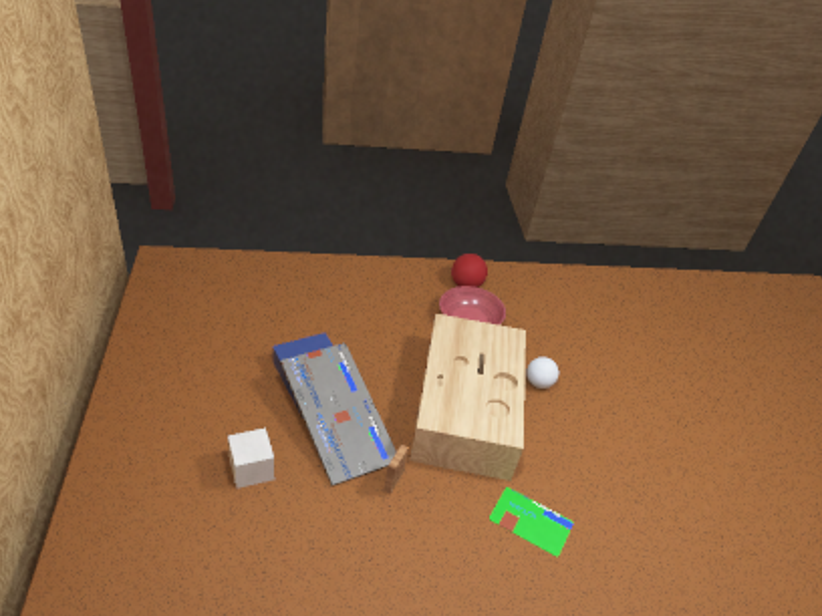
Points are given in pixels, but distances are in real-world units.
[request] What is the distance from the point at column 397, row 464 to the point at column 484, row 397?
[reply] around 14.5 cm
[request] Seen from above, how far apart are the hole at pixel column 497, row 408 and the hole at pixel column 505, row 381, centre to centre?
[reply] around 4.9 cm
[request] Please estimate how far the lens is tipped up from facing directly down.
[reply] around 50°
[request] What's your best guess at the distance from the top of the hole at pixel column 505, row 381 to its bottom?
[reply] around 1.0 cm
